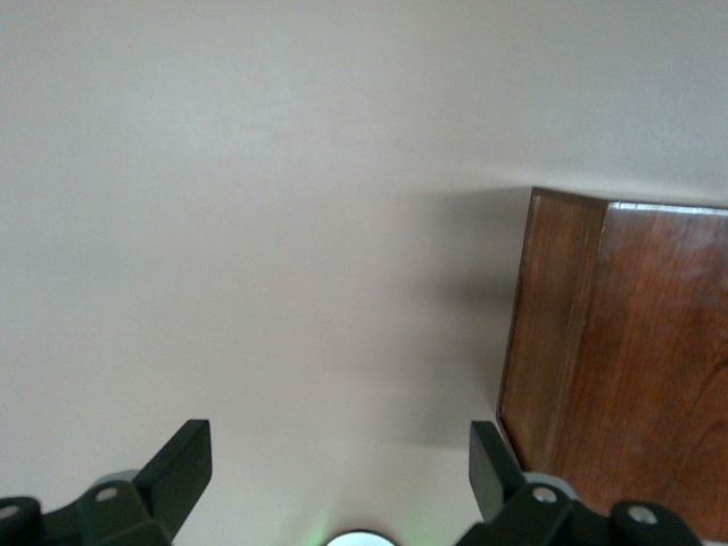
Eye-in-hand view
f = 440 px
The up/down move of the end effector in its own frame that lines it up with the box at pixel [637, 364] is 4.1 centimeters down.
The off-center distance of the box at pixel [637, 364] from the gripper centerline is 26.5 centimeters right.
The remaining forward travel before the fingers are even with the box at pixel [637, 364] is 24.7 centimeters.
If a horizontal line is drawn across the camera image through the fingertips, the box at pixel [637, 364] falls above it.
